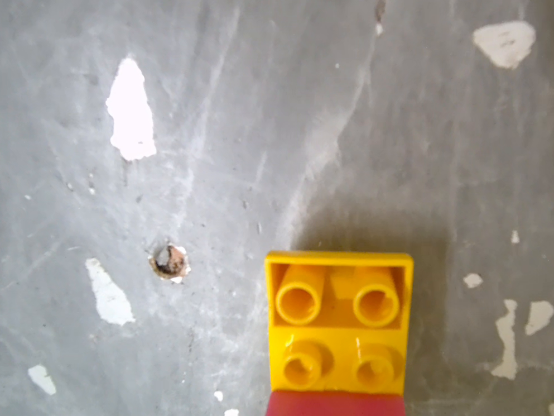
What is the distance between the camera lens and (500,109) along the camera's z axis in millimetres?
86

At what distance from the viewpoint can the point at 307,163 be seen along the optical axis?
0.10 meters

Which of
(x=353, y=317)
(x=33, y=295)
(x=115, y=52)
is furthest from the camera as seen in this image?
(x=33, y=295)

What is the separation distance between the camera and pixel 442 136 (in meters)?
0.09

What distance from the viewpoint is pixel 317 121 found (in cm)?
9.5

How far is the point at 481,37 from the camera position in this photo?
85 mm

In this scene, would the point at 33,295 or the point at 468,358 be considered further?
the point at 33,295

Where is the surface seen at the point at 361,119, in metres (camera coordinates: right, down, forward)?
(0.022, -0.020, 0.093)

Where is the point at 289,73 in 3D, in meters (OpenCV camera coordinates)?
(0.004, -0.030, 0.095)

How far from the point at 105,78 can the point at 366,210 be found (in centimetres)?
7.3

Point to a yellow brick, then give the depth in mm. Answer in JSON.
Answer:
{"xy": [338, 327], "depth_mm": 81}

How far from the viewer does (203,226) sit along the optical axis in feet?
0.35

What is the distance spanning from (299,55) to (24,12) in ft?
0.22

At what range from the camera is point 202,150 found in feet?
0.34

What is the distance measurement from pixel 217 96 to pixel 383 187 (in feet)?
0.15

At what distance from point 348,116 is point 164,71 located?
0.05 meters

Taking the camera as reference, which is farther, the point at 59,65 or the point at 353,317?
the point at 59,65

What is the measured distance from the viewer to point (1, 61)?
109 millimetres
